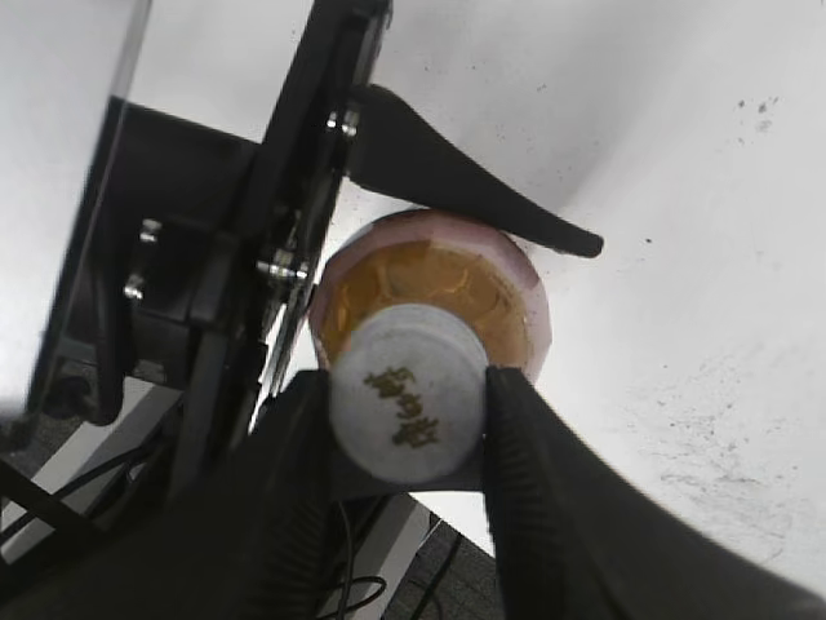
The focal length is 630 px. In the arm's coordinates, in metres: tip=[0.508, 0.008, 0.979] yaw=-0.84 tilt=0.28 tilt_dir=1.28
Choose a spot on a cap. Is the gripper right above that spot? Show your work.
Cap: at (407, 407)
Spot straight below the gripper: (410, 419)
Gap right in the image ≈ 0.002 m
Gap up in the image ≈ 0.008 m
Image right, in the arm's axes = (cos(yaw), sin(yaw)) = (cos(-0.84), sin(-0.84)) = (0.667, -0.745)
Image up, in the arm's axes = (-sin(yaw), cos(yaw)) = (0.745, 0.667)
Move = gap right * image right + gap up * image up = 0.002 * (0.667, -0.745) + 0.008 * (0.745, 0.667) = (0.007, 0.004) m
Goal = tip + move = (0.508, 0.008) + (0.007, 0.004) = (0.515, 0.012) m
Length of the move = sqrt(0.007^2 + 0.004^2) = 0.008 m
Lined up (within 0.02 m)? 0.008 < 0.02, so yes
